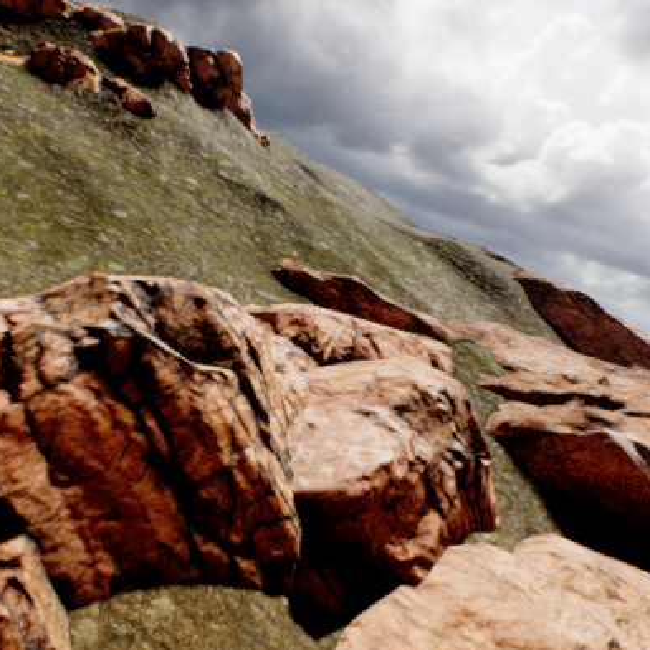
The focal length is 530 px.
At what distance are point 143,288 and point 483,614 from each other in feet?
62.8

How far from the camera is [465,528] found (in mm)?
26087

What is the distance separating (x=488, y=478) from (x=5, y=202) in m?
32.7

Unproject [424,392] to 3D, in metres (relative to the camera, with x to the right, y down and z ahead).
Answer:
(5.33, 3.73, 28.59)

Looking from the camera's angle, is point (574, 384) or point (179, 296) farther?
point (574, 384)

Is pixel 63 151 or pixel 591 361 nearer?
pixel 63 151

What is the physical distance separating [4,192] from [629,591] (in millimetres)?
41801

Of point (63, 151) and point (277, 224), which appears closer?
point (63, 151)

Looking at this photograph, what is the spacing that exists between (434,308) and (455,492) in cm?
3444

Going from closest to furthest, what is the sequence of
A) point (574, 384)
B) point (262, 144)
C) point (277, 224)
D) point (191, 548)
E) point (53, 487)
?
point (53, 487) → point (191, 548) → point (574, 384) → point (277, 224) → point (262, 144)

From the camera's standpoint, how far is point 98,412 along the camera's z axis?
17.1 meters

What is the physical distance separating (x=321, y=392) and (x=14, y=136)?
3036 centimetres

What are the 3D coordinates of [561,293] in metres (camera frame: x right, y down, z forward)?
(35.57, -4.50, 81.46)

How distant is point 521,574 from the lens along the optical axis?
80.5 ft

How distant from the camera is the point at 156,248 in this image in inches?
1433

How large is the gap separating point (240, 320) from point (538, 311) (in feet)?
218

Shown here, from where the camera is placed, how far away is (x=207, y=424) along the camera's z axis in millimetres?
19395

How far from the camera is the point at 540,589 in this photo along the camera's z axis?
24.3 m

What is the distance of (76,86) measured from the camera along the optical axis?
173 feet

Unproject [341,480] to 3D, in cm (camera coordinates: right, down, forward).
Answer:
(67, 651, 2166)

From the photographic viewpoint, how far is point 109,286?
20.7 metres

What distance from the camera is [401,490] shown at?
75.8 ft

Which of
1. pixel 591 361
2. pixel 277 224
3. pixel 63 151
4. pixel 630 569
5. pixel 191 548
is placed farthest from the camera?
pixel 591 361
